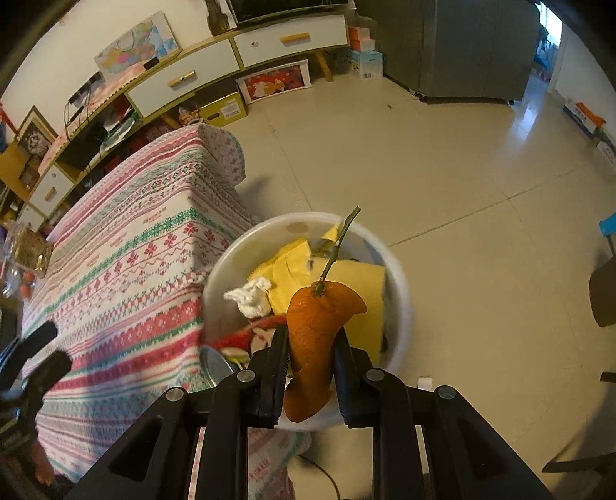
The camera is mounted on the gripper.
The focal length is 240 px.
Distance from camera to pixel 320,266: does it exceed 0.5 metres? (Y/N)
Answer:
N
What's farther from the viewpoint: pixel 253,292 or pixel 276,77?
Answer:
pixel 276,77
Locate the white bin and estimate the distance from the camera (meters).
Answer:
400,308, 0.165 metres
